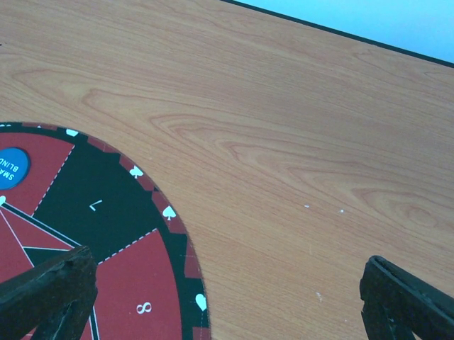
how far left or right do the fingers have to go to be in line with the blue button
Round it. Left: 24 cm.
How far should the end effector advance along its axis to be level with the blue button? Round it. Approx. 20 cm.
